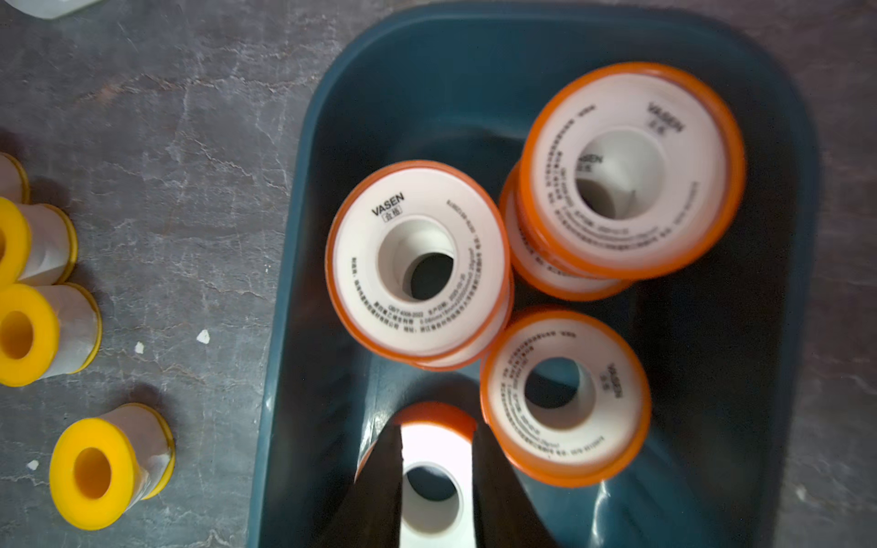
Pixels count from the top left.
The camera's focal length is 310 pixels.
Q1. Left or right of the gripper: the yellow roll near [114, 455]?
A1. left

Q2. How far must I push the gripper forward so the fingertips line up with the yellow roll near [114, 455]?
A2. 1.8 in

